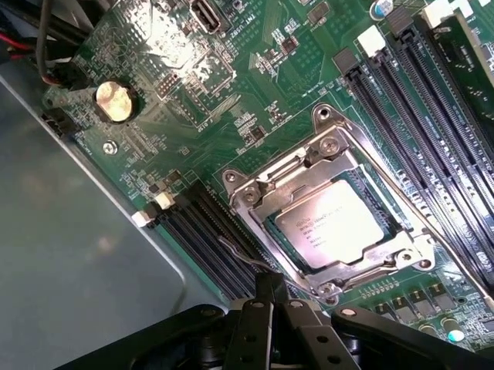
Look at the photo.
Before I do anything, I need to know how wide the cpu is.
About 4.3 cm
Can you measure the cpu at (328, 223) to the coin battery at (113, 100)?
About 12.5 cm
What's the z-distance of the green motherboard from the camera?
About 14.3 cm
Estimate depth: the coin battery.
About 15.3 cm
Distance of the cpu from the lens?
About 15.2 cm
